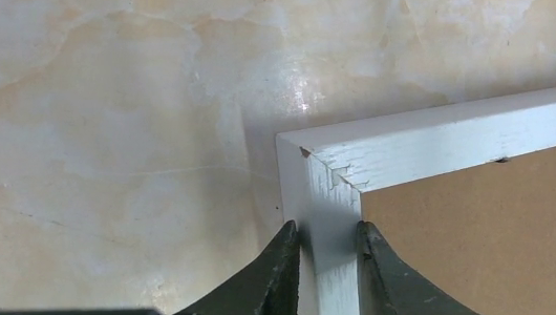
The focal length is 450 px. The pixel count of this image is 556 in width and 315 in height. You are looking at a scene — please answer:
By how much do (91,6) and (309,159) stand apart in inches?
2.77

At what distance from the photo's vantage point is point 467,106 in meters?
0.166

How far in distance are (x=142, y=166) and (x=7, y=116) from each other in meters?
0.035

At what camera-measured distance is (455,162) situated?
0.483ft

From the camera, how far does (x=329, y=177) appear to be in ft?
0.438

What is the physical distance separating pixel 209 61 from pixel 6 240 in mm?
75

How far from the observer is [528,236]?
0.180 m

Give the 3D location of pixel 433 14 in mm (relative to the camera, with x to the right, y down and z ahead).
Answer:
(57, -52, 160)

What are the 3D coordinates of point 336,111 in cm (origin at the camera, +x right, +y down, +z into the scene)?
(2.0, -1.6, 15.6)

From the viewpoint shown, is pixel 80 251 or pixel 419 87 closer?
pixel 80 251

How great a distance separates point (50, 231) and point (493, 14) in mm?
170

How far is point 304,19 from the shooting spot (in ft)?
0.478

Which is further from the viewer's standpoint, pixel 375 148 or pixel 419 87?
pixel 419 87

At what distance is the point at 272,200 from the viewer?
0.156m

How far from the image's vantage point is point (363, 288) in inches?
5.25

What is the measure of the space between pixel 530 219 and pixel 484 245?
0.026 m

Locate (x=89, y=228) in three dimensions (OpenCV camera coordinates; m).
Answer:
(-0.055, 0.021, 0.138)

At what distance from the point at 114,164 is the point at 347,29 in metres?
0.084

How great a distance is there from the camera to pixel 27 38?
12.3 centimetres

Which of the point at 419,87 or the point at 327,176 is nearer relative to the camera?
the point at 327,176

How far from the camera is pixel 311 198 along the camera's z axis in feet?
0.437
